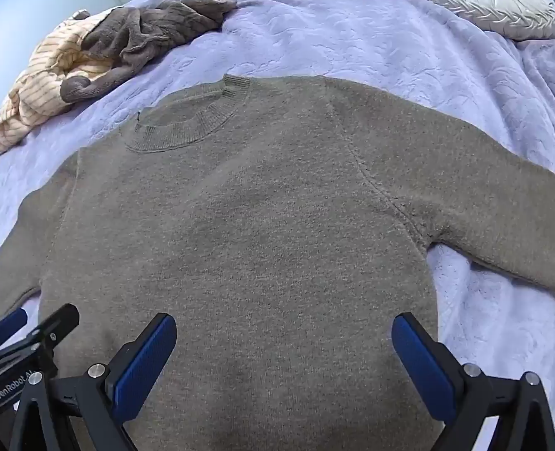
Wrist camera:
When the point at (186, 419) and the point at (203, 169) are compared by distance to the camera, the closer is the point at (186, 419).
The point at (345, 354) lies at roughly 6.1 inches from the camera.
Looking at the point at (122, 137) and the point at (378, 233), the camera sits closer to the point at (378, 233).
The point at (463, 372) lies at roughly 2.3 inches from the camera.
